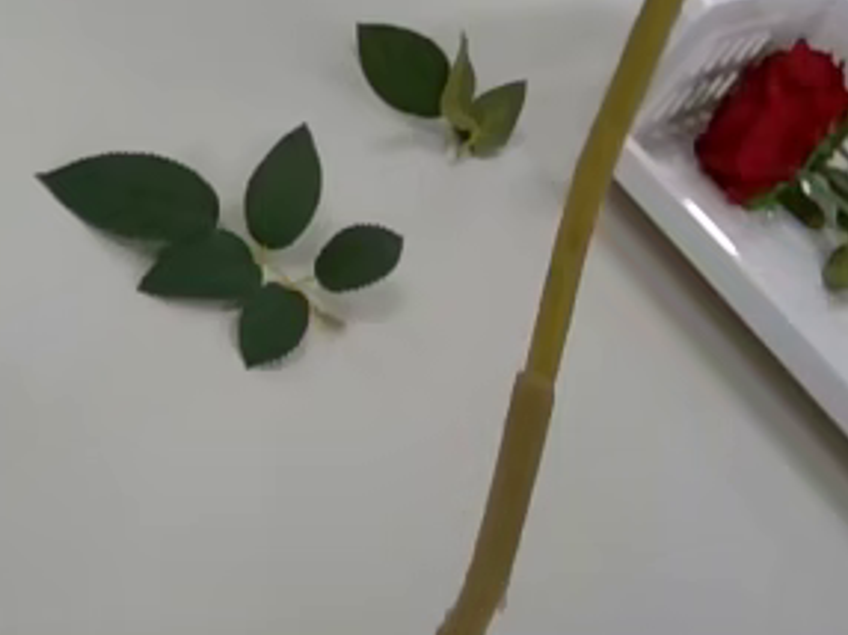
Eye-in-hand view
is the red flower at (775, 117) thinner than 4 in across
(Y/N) Y
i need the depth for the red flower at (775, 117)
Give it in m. 0.72
